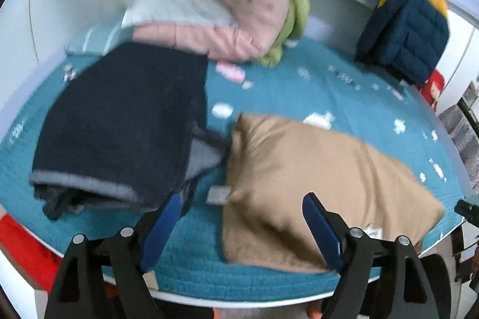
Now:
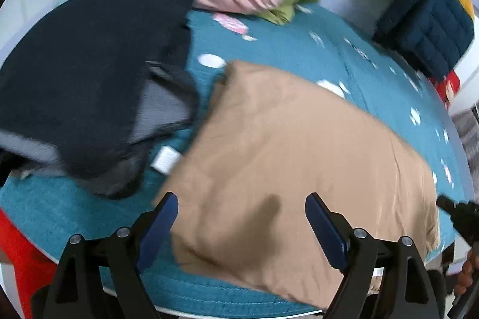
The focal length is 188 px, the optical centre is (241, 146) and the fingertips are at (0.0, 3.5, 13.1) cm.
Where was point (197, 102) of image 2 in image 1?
[226, 151]
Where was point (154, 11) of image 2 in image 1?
[181, 80]
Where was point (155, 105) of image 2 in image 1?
[197, 154]
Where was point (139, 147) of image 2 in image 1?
[186, 183]
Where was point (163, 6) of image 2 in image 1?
[186, 75]
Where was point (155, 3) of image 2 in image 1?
[179, 71]
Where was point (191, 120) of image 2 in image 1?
[223, 163]
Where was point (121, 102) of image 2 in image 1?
[175, 154]
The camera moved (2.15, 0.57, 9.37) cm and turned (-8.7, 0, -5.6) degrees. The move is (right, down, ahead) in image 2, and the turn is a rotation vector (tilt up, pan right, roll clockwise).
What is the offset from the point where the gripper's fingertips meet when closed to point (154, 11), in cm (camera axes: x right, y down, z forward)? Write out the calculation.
Match in image 1: (181, 80)
Lens distortion: too large to triangulate
Depth ≈ 16.0 cm
Right of the camera ≈ -10.2 cm
Down from the camera ≈ -15.8 cm
Offset = (right, down, depth) − fingertips = (-10.2, -15.8, 16.0) − (0.0, 3.5, 13.1) = (-10.2, -19.3, 2.9) cm
If I closed now, would that point be between the fingertips? no
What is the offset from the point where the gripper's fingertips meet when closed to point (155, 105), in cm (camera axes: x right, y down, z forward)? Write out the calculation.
Match in image 1: (197, 154)
Lens distortion: too large to triangulate
Depth ≈ 16.0 cm
Right of the camera ≈ -8.1 cm
Down from the camera ≈ -3.8 cm
Offset = (right, down, depth) − fingertips = (-8.1, -3.8, 16.0) − (0.0, 3.5, 13.1) = (-8.1, -7.3, 2.9) cm
If I closed now, would that point be between the fingertips? no
